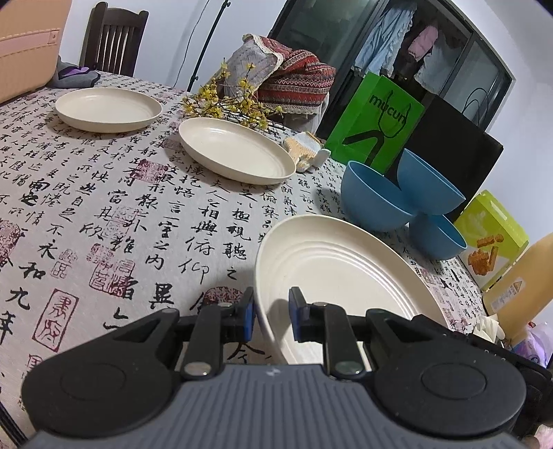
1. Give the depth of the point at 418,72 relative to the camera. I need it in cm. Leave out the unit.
233.3
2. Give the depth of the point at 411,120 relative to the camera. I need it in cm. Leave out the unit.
60.9
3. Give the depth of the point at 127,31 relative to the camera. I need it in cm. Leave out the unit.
72.7
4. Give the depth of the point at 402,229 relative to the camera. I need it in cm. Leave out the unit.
52.2
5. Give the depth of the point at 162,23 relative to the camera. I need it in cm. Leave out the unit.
106.5
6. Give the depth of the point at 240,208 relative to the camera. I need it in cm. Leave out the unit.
31.7
